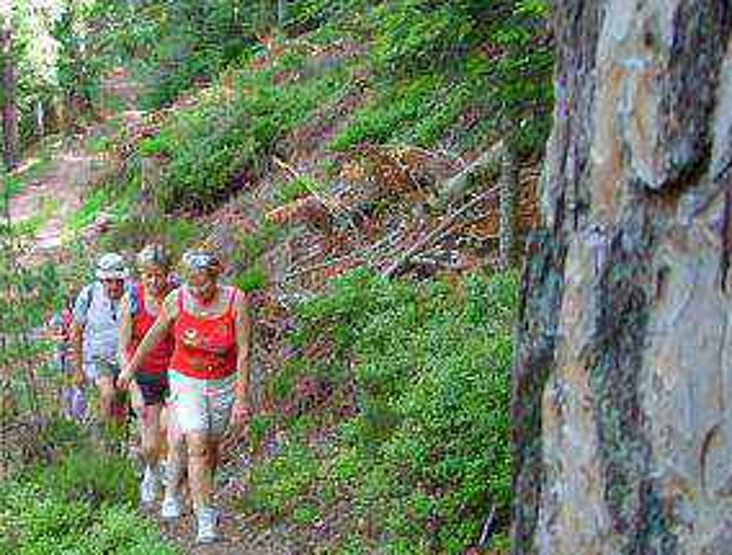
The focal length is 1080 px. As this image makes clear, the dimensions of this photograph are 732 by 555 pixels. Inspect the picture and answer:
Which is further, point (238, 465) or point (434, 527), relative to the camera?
point (238, 465)

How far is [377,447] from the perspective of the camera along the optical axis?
7.89 meters

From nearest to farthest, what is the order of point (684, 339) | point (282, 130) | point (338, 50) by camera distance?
1. point (684, 339)
2. point (282, 130)
3. point (338, 50)

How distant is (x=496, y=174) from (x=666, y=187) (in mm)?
8370

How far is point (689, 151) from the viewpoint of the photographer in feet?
5.75

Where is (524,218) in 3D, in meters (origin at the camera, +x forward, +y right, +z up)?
(8.98, 1.22, 0.48)

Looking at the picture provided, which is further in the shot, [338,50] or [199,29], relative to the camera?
[199,29]

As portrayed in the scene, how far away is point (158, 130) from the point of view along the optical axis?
781 inches

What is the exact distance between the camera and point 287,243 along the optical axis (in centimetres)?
1176

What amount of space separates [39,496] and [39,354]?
1.58 meters

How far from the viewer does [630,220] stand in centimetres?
183

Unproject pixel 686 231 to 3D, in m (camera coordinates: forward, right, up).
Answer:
(1.77, 0.48, 0.07)

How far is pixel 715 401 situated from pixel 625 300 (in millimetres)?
207

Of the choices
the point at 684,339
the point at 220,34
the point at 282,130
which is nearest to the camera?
the point at 684,339

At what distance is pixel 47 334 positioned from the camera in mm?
10405

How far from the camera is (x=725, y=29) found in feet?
5.66

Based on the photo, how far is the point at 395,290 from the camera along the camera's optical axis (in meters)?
9.46

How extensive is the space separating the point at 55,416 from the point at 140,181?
935 cm

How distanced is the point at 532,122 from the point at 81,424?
4356mm

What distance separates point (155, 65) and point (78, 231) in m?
9.26

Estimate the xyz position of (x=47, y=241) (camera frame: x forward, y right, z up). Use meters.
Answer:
(19.28, -5.83, 0.66)

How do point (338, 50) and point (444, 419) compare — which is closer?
point (444, 419)

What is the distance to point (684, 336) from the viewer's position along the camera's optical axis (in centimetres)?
179
